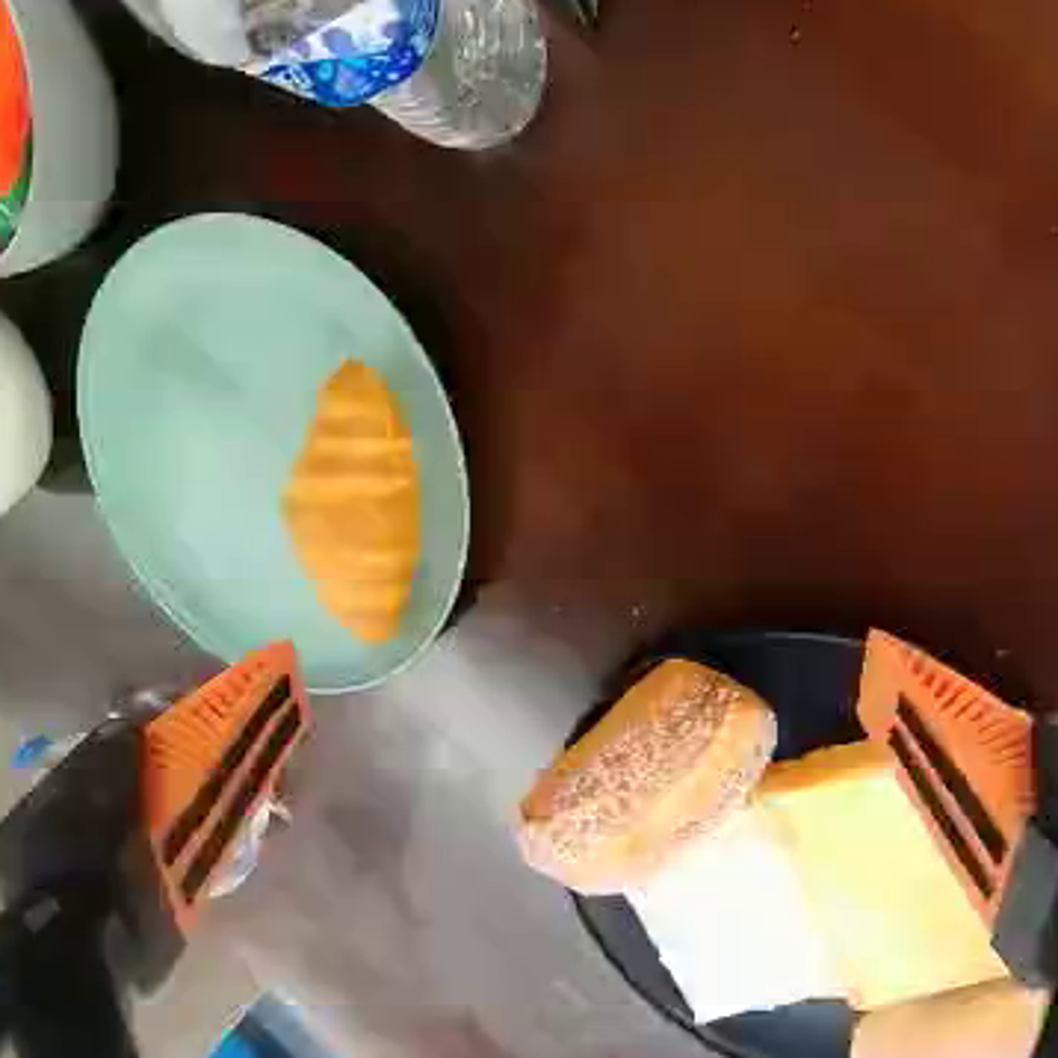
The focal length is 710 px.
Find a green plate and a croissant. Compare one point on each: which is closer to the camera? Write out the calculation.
Green plate: at (220, 323), depth ≈ 36.4 cm
Croissant: at (353, 497), depth ≈ 32.7 cm
Depths: 32.7 < 36.4
Answer: croissant
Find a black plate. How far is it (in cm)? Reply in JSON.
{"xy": [805, 675], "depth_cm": 30.3}
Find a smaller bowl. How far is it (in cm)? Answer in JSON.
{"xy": [69, 93], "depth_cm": 31.1}
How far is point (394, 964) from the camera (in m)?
0.47
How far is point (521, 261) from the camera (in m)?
0.30
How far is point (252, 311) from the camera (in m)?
0.35
